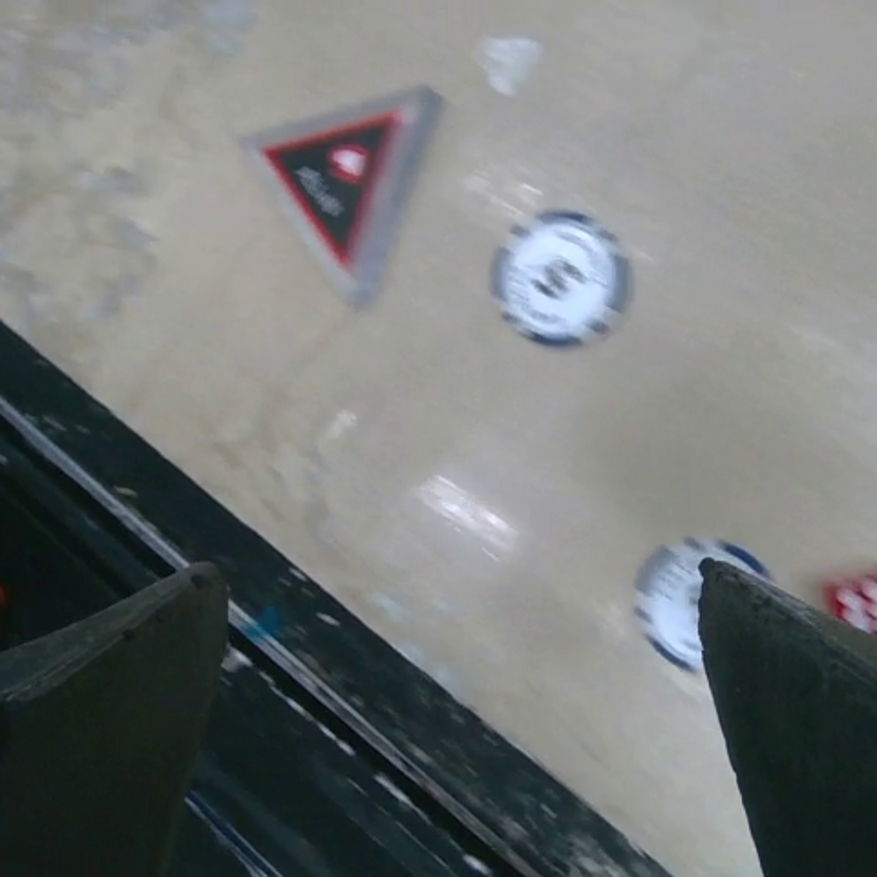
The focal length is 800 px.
The camera's distance to the red die @ (865, 598) comes out to 20.3 centimetres.
A grasp on the blue-and-white poker chip @ (563, 269) requires a jaw opening of about 4.2 centimetres.
